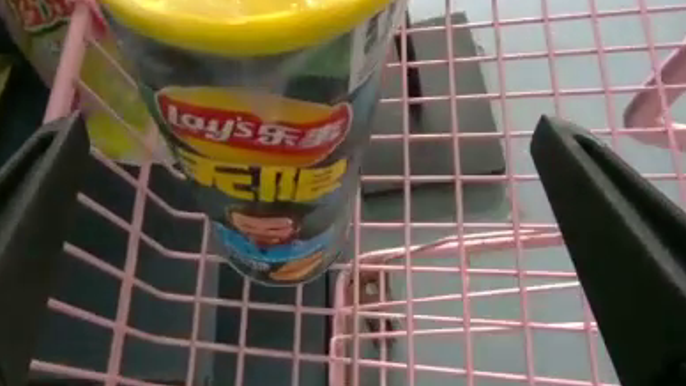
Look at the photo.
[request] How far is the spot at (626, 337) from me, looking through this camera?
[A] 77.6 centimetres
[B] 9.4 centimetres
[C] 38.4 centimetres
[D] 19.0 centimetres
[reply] B
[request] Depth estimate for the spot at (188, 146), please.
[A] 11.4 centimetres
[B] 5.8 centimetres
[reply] A
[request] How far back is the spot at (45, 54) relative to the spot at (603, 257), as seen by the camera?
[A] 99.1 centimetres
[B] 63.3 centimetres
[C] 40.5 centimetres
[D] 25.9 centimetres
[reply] D
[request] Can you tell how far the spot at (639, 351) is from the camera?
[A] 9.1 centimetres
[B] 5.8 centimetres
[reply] A
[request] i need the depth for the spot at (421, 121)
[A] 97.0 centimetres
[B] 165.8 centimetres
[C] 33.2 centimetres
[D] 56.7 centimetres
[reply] A
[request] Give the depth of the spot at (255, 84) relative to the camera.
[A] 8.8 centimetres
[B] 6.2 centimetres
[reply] A
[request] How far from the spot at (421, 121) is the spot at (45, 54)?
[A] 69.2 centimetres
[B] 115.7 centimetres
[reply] A
